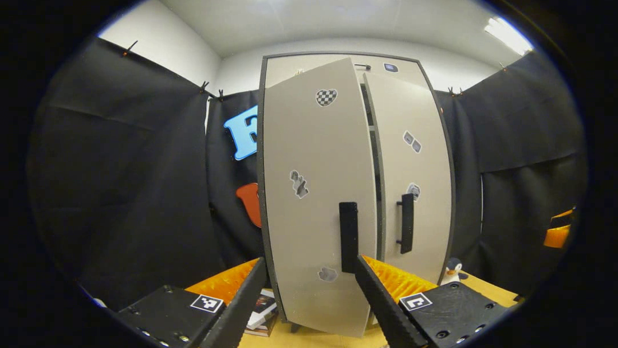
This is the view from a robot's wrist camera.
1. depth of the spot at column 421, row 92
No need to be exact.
0.37 meters
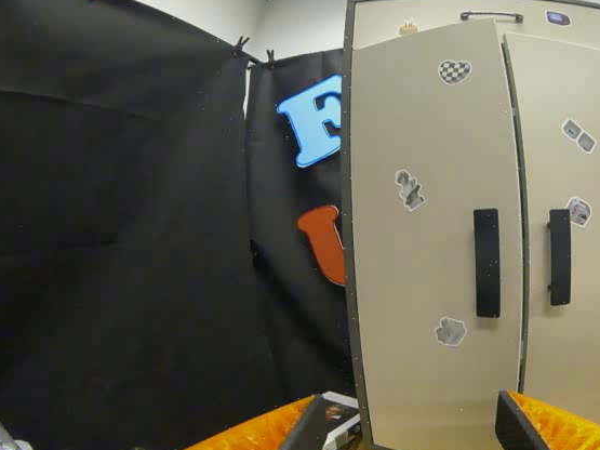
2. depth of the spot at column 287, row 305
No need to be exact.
1.13 meters
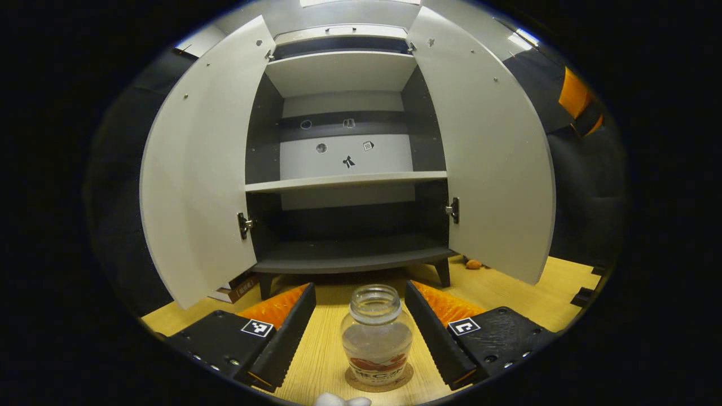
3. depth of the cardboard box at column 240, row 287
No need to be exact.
0.37 meters
